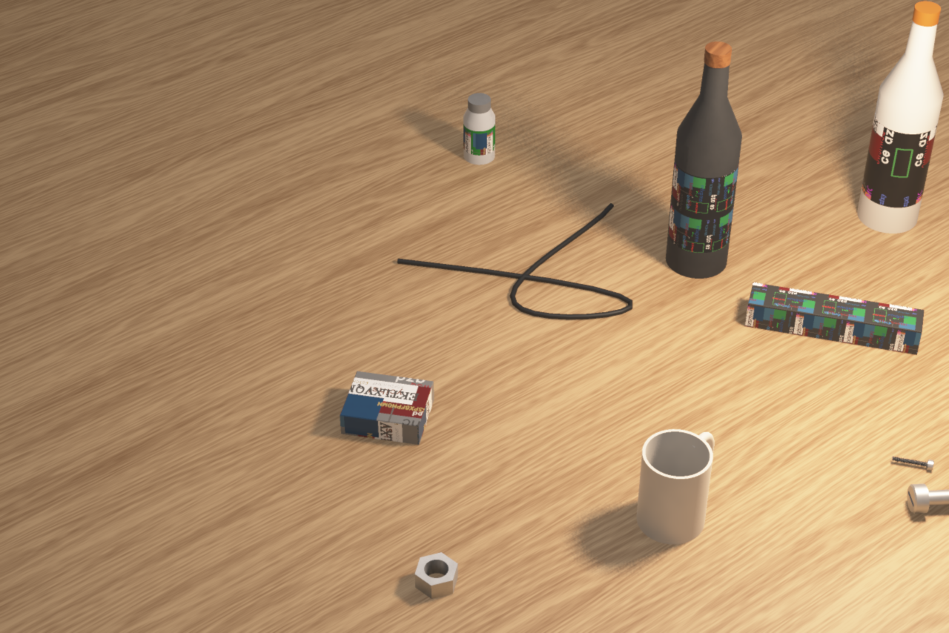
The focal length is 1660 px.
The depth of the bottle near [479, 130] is 2.18 meters.
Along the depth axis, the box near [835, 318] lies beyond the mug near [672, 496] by 0.27 meters.
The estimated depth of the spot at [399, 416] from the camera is 1.80 meters.
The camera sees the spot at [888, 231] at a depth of 2.10 meters.
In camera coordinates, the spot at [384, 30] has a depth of 2.49 meters.
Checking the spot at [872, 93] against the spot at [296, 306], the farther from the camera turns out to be the spot at [872, 93].
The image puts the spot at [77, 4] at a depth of 2.55 meters.
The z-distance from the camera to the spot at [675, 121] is 2.30 meters.
